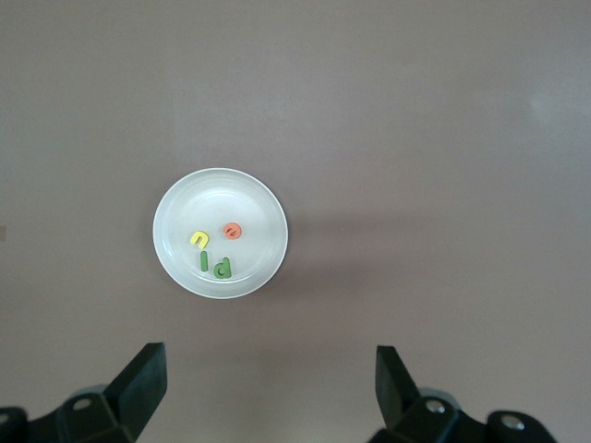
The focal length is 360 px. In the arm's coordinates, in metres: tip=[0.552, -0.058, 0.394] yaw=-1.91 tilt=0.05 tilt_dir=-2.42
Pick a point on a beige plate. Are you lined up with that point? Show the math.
Beige plate: pixel (249, 208)
Spot straight below the gripper: (276, 226)
Error right in the picture: about -0.041 m
Error up in the picture: about 0.029 m
Picture right, in the arm's axes = (cos(yaw), sin(yaw)) = (cos(-1.91), sin(-1.91)) = (-0.333, -0.943)
Picture up, in the arm's axes = (-sin(yaw), cos(yaw)) = (0.943, -0.333)
Move = error right * picture right + error up * picture up = -0.041 * (-0.333, -0.943) + 0.029 * (0.943, -0.333) = (0.041, 0.029) m
Target = tip + move = (0.552, -0.058) + (0.041, 0.029) = (0.593, -0.029) m
Length of the move = sqrt(0.041^2 + 0.029^2) = 0.050 m
Lined up (within 0.02 m)? 0.050 >= 0.02, so no
